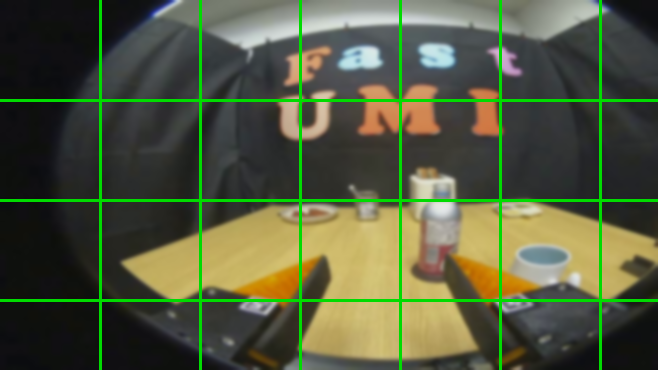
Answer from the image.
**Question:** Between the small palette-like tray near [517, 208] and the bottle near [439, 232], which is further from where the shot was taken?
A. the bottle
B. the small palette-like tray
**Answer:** B

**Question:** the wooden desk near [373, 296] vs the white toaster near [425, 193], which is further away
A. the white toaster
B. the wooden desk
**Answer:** A

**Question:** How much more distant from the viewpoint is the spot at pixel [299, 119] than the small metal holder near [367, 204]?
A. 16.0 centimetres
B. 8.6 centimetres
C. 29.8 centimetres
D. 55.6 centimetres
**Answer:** C

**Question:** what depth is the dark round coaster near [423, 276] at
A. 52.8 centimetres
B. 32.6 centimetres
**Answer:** B

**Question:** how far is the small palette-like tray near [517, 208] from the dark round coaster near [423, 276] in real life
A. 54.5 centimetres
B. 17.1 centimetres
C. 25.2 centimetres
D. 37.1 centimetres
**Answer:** A

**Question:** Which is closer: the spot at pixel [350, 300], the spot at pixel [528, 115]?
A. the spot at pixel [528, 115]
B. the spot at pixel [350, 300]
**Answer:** B

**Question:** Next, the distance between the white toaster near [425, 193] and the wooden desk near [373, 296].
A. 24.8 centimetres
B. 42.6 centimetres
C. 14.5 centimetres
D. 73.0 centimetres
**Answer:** B

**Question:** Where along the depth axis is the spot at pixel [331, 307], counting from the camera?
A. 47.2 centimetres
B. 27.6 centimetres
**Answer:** B

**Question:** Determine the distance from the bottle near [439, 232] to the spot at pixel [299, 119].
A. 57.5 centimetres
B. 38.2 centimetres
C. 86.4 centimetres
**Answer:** C

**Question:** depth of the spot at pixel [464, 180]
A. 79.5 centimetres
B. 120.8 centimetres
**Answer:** A

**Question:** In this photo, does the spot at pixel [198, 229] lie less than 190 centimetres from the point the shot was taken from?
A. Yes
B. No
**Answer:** A

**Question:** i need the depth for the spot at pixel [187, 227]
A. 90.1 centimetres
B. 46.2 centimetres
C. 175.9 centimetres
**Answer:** A

